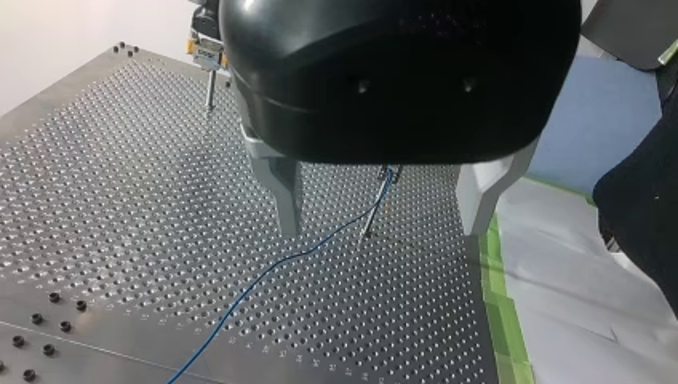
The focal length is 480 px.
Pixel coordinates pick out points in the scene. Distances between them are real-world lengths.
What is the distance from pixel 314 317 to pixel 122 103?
1.808 ft

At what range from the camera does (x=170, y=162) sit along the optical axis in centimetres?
78.1

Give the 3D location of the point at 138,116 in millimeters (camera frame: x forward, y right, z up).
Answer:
(859, -363, 160)

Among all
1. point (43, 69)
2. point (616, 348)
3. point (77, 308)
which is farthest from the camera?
point (43, 69)

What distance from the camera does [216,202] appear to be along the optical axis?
0.735 meters

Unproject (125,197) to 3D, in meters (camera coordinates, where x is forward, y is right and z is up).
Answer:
(0.688, -0.309, 0.014)

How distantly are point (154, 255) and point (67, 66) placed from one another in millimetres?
1332

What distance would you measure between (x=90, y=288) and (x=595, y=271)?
0.842 m

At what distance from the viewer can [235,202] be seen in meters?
0.748

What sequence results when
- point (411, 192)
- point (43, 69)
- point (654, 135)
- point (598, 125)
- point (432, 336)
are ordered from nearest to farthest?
point (432, 336) < point (411, 192) < point (654, 135) < point (598, 125) < point (43, 69)

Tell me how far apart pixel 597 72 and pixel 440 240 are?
906mm

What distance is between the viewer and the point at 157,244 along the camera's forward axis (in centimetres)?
63.8

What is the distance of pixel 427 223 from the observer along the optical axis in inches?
33.44

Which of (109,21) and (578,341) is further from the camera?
(109,21)

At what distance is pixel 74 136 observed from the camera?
763 millimetres

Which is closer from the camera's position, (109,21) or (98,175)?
(98,175)

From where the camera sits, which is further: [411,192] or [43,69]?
[43,69]

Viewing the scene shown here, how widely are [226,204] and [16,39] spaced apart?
1.363m

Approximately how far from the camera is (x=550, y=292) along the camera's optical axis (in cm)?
80.7

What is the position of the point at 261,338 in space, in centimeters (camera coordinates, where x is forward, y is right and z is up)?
(57.0, -9.7, -15.4)

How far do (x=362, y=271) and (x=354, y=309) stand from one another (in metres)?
0.077

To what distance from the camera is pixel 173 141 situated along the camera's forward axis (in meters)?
0.827

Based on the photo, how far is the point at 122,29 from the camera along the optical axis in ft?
4.997
